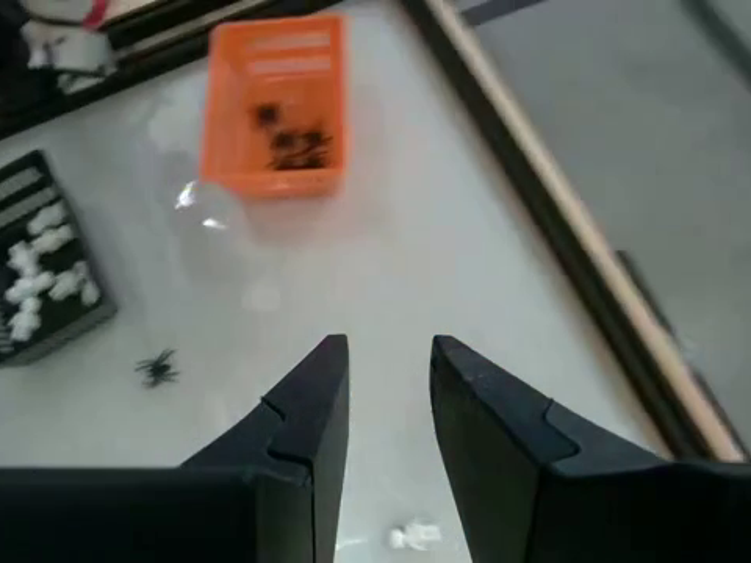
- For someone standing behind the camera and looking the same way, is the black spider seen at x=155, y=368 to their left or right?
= left
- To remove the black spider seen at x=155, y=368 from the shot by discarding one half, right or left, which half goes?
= left
